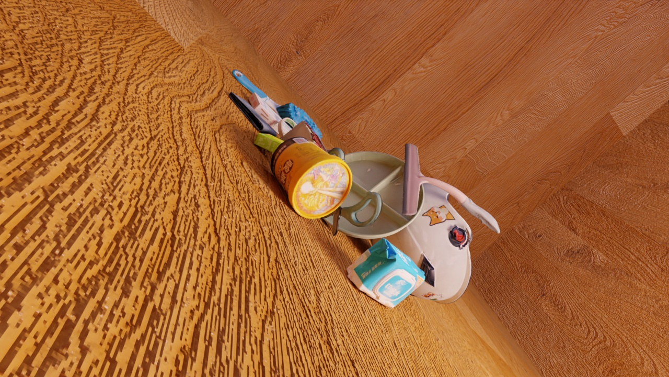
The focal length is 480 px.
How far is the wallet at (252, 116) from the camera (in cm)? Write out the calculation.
Edge pixels: (231, 92), (272, 135)
Real size parallel to the image plane ≈ 13.9 cm
Apparent size = √((272 - 231)² + (135 - 92)²) = 59 px
Distance from the camera = focal length · real size / apparent size = 480 · 13.9 / 59 = 113.1 cm
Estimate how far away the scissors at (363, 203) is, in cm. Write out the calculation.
Edge pixels: (331, 148), (336, 234)
Real size parallel to the image plane ≈ 15.9 cm
Apparent size = √((336 - 331)² + (234 - 148)²) = 86 px
Distance from the camera = focal length · real size / apparent size = 480 · 15.9 / 86 = 88.7 cm
